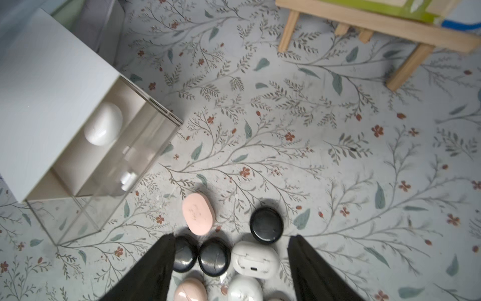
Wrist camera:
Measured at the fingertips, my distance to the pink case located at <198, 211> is 17.1 cm.
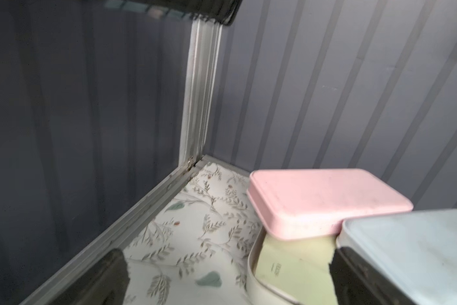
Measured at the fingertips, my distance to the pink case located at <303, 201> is 15.7 cm.
